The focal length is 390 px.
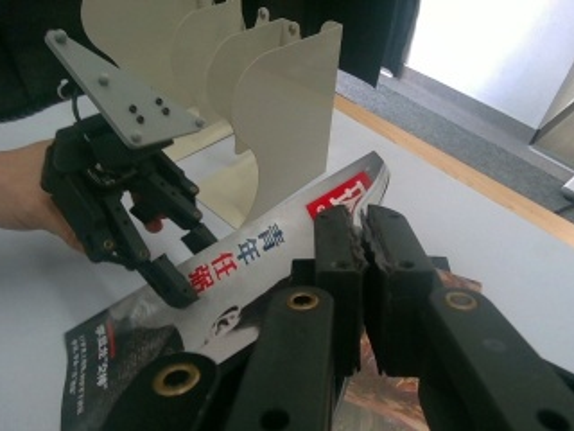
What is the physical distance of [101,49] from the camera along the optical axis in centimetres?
41.8

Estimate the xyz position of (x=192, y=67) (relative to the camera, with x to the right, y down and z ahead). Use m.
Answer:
(-0.099, -0.158, 0.426)

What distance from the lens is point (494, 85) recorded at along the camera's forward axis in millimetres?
1642

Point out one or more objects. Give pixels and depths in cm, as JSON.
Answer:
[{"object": "magazine", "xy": [248, 261], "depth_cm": 27.1}]

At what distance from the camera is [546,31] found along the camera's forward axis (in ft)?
4.583

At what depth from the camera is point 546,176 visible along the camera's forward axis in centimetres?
149.2

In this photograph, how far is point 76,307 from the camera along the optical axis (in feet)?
1.100

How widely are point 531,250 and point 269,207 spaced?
0.278 meters

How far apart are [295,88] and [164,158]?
0.127m

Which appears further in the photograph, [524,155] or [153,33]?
[524,155]

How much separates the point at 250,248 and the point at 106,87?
5.13 inches

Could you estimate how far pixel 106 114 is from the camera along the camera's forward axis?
228mm

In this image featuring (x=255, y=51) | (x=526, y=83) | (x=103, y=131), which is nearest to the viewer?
(x=103, y=131)

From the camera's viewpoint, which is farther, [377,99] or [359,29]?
[377,99]

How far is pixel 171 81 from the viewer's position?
47.2 cm

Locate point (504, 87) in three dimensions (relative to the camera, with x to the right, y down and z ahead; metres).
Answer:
(0.950, -0.560, 1.613)

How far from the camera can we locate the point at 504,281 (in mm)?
357

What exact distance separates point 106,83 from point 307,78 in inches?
6.80
